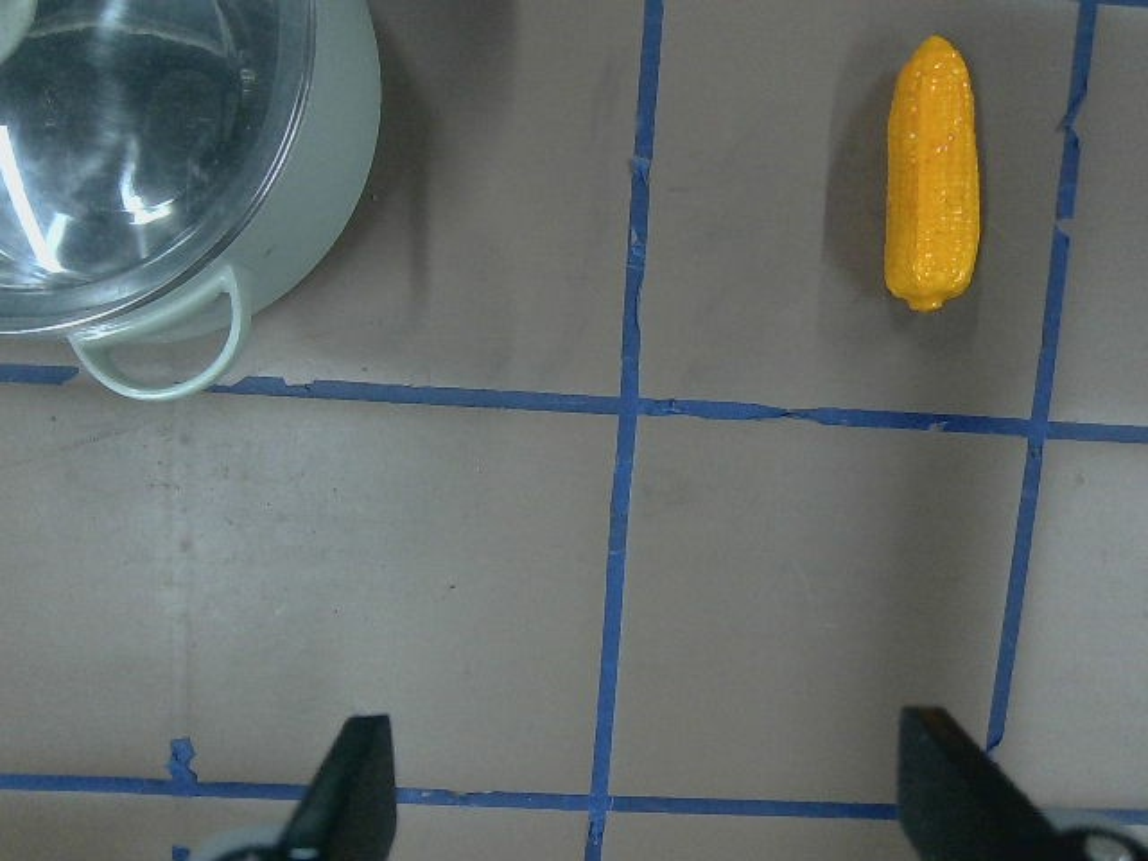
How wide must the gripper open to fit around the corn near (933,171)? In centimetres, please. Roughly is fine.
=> About 4 centimetres
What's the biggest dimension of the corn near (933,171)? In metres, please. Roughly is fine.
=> About 0.14 metres
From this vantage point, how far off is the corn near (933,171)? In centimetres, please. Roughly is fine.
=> About 41 centimetres
